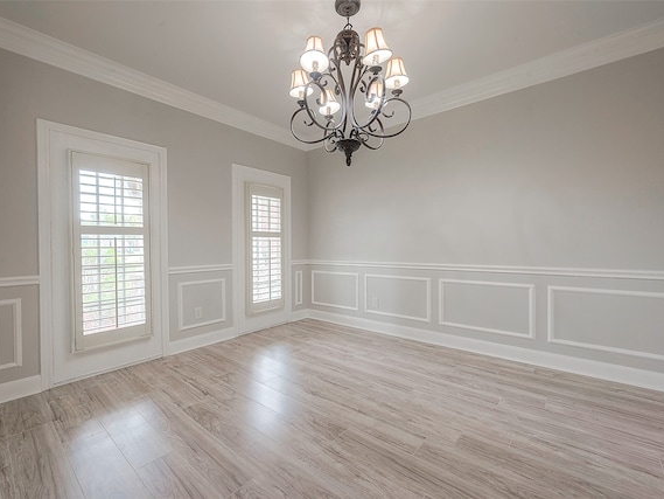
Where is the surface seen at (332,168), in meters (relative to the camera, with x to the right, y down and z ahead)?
(0.00, -1.22, 4.71)

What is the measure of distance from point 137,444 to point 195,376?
0.95 metres

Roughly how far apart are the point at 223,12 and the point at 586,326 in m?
3.97

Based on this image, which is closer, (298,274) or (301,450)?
(301,450)

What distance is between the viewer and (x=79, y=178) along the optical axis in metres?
2.72

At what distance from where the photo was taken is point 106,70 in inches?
114

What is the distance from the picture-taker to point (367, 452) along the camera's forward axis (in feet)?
5.98

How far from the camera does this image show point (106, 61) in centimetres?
283

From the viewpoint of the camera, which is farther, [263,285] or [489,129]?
[263,285]

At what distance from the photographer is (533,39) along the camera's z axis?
103 inches

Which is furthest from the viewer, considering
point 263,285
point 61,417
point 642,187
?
point 263,285

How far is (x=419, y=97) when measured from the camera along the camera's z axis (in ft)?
11.8

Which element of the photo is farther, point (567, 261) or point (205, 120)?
point (205, 120)

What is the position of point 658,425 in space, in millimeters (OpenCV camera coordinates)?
(2149, 1159, 2065)

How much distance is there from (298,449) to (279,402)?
57cm

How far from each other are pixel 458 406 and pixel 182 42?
3641 mm

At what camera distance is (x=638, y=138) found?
260cm

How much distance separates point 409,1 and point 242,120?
8.18 feet

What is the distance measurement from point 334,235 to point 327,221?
0.26 metres

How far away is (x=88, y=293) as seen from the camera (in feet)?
9.00

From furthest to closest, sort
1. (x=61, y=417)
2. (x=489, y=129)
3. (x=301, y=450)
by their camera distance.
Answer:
(x=489, y=129) → (x=61, y=417) → (x=301, y=450)

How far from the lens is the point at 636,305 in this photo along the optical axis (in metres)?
2.63

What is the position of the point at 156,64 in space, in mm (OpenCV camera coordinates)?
(-1642, -1729, 2916)
